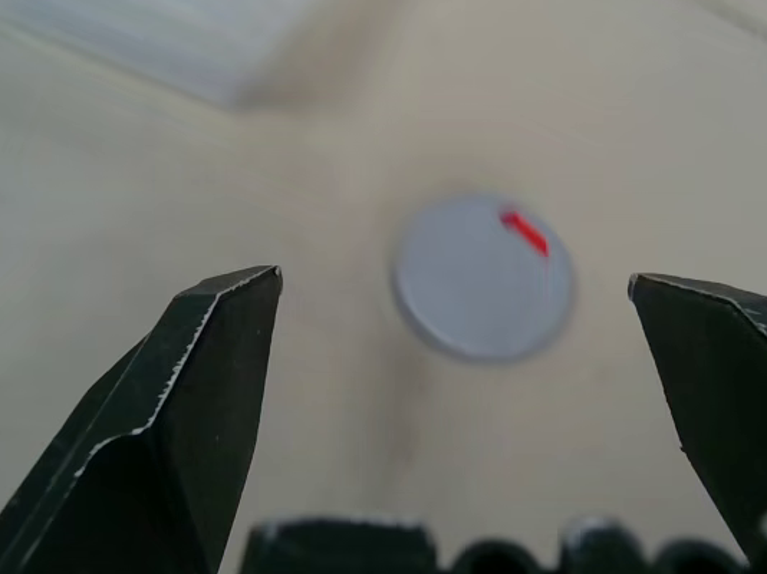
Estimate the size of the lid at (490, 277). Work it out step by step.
True span ≈ 5.7 cm
Opposite edges: (392, 277), (572, 277)
Span in the image = 572 − 392 = 180 px
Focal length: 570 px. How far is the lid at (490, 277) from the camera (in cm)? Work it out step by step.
Depth = focal length × true span / span in the image = 570 × 5.7 / 180 = 18.1 cm
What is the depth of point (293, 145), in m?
0.193
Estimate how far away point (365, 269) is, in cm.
17.4
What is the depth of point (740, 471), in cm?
7.3
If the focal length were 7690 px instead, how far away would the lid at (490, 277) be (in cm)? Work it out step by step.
Depth = focal length × true span / span in the image = 7690 × 5.7 / 180 = 243.5 cm
